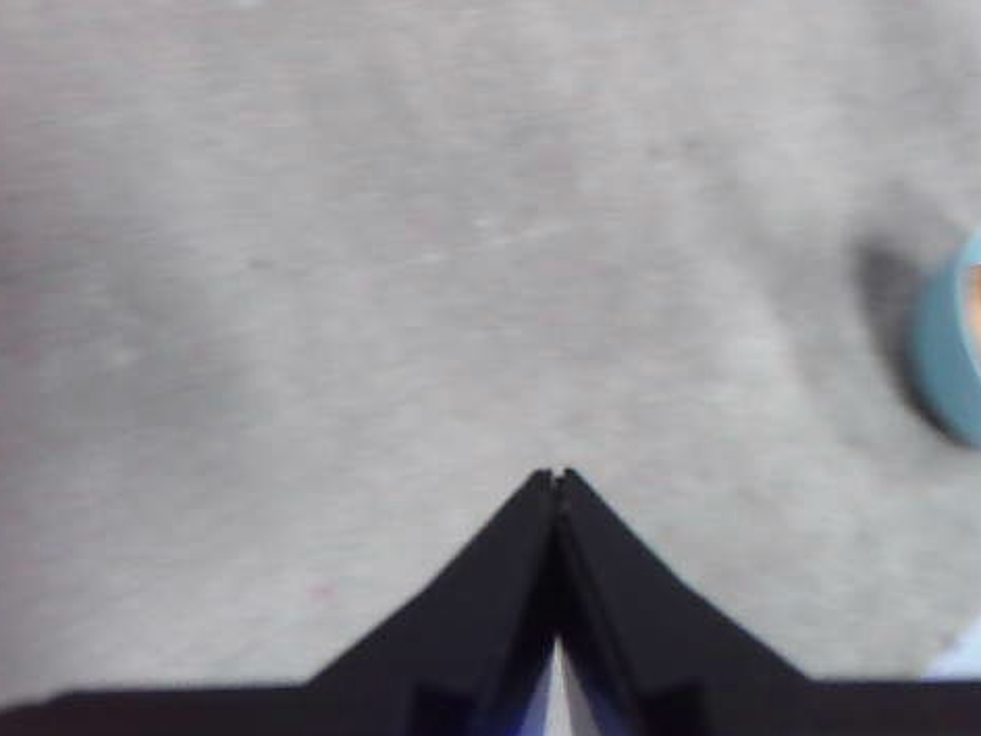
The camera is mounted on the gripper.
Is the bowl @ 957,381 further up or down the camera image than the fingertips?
In the camera image, the bowl @ 957,381 appears further up.

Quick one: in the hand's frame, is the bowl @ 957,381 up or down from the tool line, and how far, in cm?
The TCP, moving up or down in the end effector's frame to center on the bowl @ 957,381, needs to go 10.8 centimeters down.

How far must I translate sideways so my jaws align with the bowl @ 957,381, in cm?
Compared with the fingertips, the bowl @ 957,381 sits off to the side by 18.0 centimeters right.

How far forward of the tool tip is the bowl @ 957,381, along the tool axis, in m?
Ignoring sideways offset, the bowl @ 957,381 is ahead of the fingertips along the gripper's axis by 0.283 meters.

